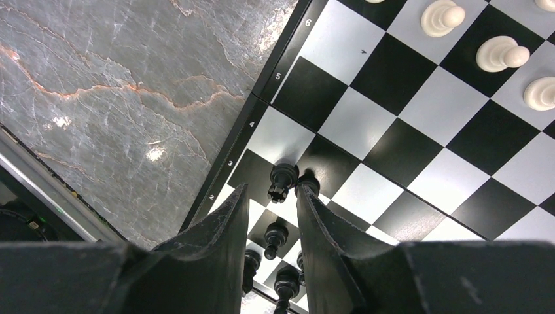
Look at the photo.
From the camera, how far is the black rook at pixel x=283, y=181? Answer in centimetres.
16.9 centimetres
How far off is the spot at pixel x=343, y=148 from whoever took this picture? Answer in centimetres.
16.8 centimetres
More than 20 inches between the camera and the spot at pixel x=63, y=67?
no
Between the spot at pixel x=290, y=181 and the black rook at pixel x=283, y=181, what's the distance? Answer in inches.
0.2 inches
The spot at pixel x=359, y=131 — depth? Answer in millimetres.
162 millimetres
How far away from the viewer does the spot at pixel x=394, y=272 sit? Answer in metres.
0.036 metres
